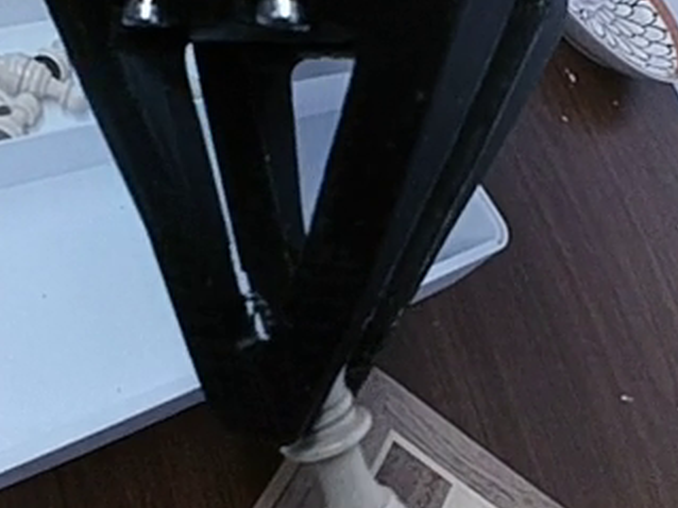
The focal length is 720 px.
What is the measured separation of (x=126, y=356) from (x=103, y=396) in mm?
18

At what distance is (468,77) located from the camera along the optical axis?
0.081 metres

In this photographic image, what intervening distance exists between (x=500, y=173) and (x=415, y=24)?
13.69 inches

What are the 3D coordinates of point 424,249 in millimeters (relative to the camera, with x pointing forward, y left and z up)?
(111, -13, 1)

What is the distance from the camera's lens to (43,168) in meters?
0.255

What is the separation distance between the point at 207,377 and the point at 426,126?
0.053m

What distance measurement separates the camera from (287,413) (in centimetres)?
10.3

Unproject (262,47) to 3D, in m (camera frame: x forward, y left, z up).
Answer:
(0.124, 0.013, 0.036)

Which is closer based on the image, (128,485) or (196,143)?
(196,143)

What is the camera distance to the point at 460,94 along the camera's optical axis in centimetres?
8.1

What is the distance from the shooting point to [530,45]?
105 millimetres

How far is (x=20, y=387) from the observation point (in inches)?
8.69

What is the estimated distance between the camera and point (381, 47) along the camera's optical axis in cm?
7.6

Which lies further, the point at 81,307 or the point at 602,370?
the point at 602,370

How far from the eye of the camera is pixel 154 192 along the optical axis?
0.101 metres

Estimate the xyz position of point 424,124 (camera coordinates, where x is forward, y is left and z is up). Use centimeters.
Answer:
(7.9, -0.9, 1.4)

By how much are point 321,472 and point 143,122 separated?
62 millimetres

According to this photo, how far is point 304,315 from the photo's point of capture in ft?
0.315

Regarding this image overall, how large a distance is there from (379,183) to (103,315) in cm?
19.0

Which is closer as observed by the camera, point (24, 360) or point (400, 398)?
point (24, 360)

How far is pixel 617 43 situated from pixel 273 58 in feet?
1.727

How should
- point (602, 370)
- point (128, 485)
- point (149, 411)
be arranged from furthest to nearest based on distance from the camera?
point (602, 370), point (128, 485), point (149, 411)

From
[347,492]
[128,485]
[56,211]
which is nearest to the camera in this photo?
[347,492]
